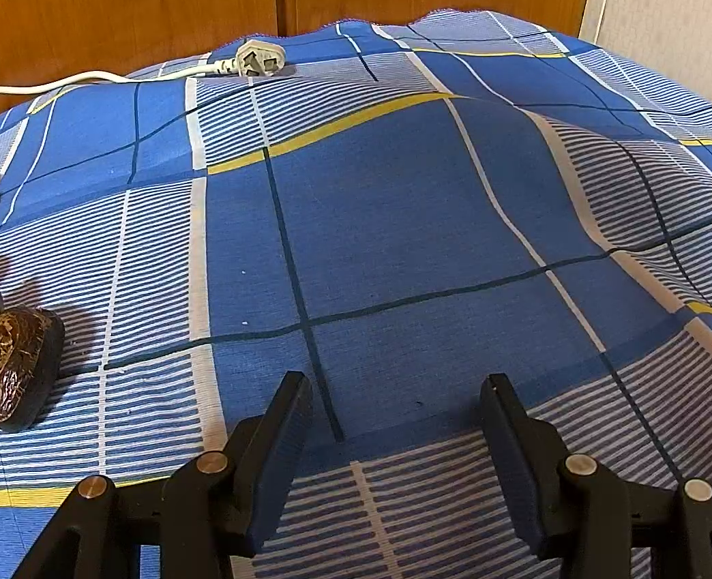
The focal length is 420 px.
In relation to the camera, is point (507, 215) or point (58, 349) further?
point (507, 215)

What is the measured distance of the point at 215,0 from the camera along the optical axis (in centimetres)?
31.8

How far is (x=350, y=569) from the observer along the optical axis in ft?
0.295

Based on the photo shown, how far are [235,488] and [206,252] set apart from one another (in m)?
0.113

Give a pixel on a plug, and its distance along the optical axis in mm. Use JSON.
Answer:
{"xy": [258, 61], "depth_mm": 266}

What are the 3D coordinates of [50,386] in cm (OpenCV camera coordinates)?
(-10.8, 3.5, 11.7)

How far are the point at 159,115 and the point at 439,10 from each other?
1.090 ft

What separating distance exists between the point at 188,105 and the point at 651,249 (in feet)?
0.869

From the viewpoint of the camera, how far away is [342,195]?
0.614ft

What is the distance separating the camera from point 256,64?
0.879 feet

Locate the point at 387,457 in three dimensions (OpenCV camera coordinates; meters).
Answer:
(0.008, 0.047, 0.111)

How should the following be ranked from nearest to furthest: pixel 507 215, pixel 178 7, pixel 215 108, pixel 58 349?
pixel 58 349 < pixel 507 215 < pixel 215 108 < pixel 178 7

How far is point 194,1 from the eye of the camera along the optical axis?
1.021 feet

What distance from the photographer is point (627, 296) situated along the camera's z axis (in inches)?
5.67

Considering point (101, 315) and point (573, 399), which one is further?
point (101, 315)

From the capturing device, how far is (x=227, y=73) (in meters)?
0.275

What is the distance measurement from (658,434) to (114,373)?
186mm

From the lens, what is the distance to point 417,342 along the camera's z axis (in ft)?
0.449
